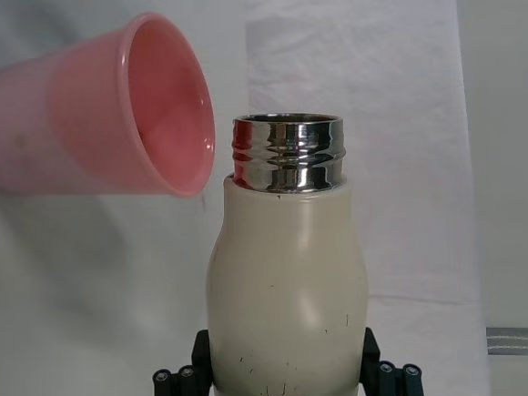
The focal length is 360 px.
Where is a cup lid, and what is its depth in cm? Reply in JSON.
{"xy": [113, 109], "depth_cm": 10.8}
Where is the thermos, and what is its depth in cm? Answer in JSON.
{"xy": [286, 309], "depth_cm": 12.9}
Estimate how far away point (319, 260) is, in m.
0.128
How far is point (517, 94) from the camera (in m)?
0.726
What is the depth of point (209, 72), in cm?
38.7
